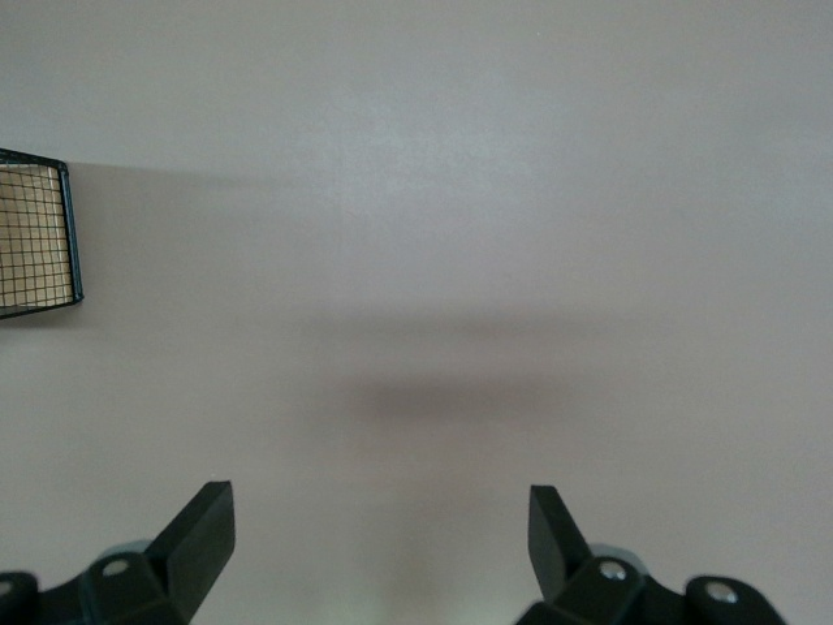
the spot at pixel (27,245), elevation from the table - 1.9 in.
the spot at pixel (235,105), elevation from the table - 0.0 in.
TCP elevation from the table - 16.4 in.
